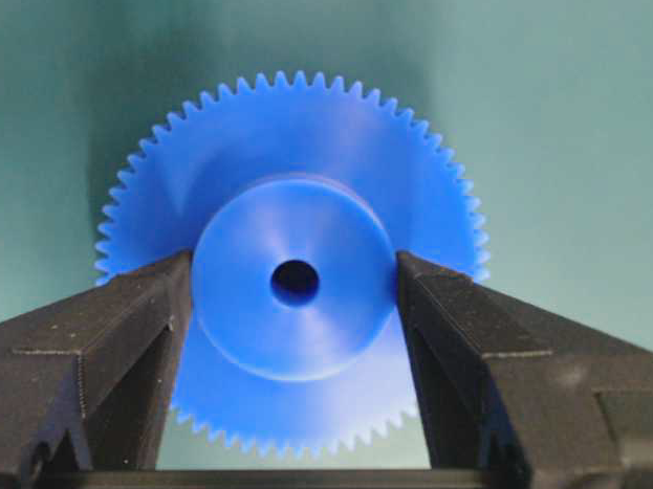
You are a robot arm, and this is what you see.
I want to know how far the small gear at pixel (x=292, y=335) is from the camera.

157 millimetres.

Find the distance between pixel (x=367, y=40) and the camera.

197 millimetres.

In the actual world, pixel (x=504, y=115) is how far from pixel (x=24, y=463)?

167 millimetres.

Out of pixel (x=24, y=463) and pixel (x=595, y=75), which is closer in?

Pixel (x=24, y=463).

